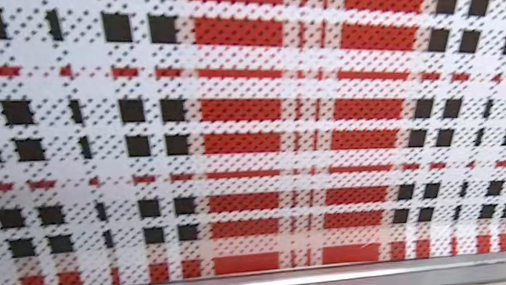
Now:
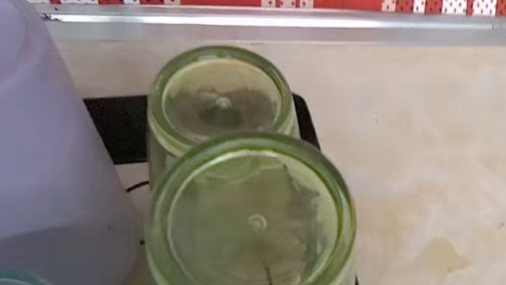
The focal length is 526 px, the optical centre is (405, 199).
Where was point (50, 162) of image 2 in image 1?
out of view
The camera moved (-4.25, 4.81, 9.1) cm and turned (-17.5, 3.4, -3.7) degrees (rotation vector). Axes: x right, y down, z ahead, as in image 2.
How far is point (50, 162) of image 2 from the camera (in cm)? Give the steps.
Match in image 1: out of view, so can't triangulate
Estimated depth ~ 19.6 cm
